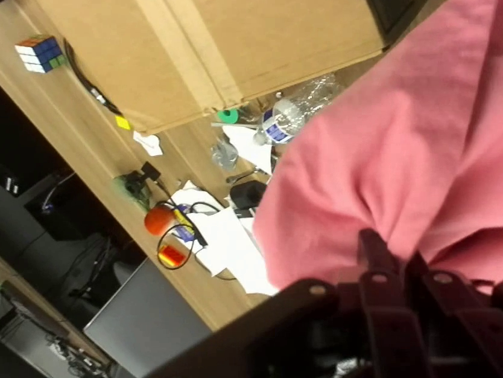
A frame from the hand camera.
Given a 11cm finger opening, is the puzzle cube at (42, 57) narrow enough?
Yep.
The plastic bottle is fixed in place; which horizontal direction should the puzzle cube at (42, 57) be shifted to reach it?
right
